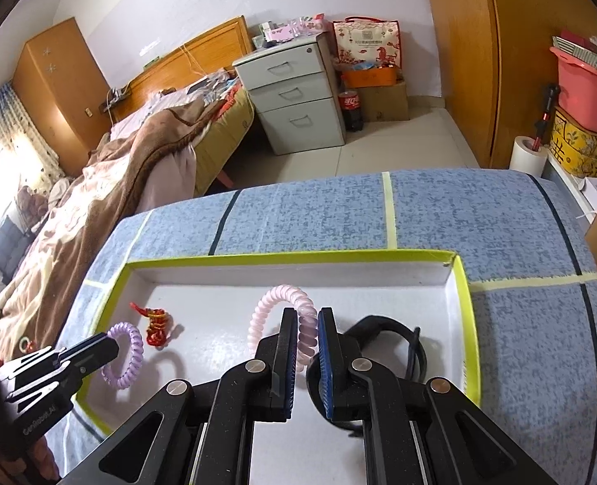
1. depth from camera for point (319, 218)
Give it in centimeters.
20.2
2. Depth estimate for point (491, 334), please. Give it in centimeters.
10.8
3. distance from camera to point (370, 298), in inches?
5.8
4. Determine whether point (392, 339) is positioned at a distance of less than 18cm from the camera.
Yep.
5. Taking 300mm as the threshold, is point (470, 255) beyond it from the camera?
Nope.
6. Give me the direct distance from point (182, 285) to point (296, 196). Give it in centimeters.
13.0
